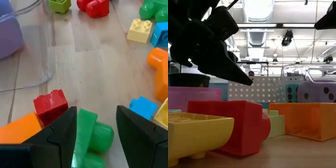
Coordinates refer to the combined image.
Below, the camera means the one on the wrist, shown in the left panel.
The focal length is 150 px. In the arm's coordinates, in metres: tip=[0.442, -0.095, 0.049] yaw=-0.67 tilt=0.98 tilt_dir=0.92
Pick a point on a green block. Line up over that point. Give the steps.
Green block: at (89, 135)
Going straight down, the gripper lands at: (96, 129)
Gap right in the image ≈ -0.006 m
Gap up in the image ≈ -0.006 m
Image right, in the arm's axes = (cos(yaw), sin(yaw)) = (cos(-0.67), sin(-0.67)) = (0.784, -0.621)
Image up, in the arm's axes = (-sin(yaw), cos(yaw)) = (0.621, 0.784)
Move = gap right × image right + gap up × image up = -0.006 × (0.784, -0.621) + (-0.006) × (0.621, 0.784) = (-0.008, -0.001) m
New position = tip + move = (0.442, -0.095) + (-0.008, -0.001) = (0.434, -0.096) m
Length of the move = √((-0.008)² + (-0.001)²) = 0.008 m
Lined up before moving (within 0.02 m)? 0.008 < 0.02, so yes
